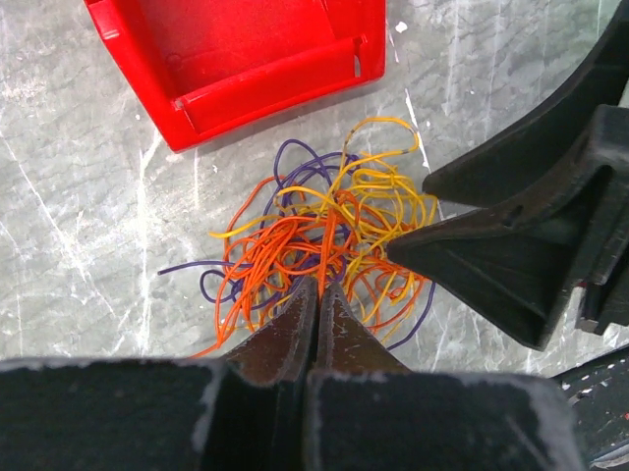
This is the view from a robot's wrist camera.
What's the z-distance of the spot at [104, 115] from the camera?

24.0cm

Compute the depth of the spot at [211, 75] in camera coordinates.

24.3cm

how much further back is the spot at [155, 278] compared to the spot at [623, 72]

10.7cm

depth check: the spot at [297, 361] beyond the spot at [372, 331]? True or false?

False

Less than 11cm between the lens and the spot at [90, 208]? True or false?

False

